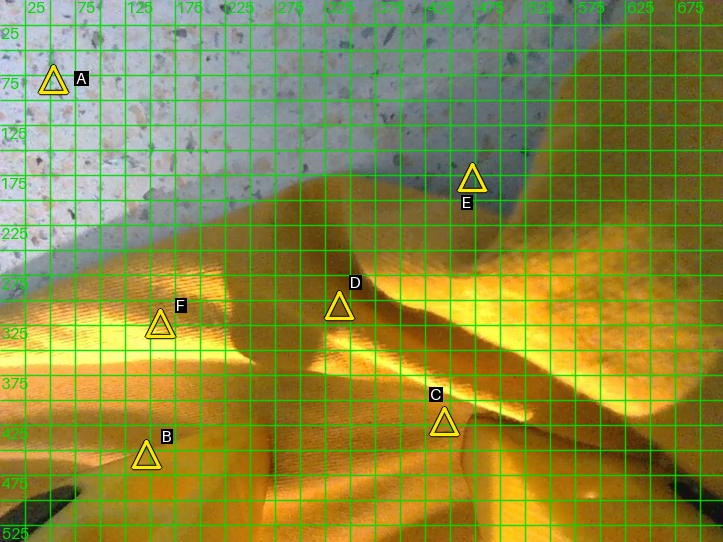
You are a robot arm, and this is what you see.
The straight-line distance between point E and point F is 7 centimeters.
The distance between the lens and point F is 9 centimeters.
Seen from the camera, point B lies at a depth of 7 centimeters.
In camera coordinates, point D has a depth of 8 centimeters.
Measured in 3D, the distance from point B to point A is 8 centimeters.
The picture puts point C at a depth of 9 centimeters.
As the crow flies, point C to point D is 3 centimeters.
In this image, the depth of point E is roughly 8 centimeters.
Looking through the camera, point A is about 9 centimeters away.
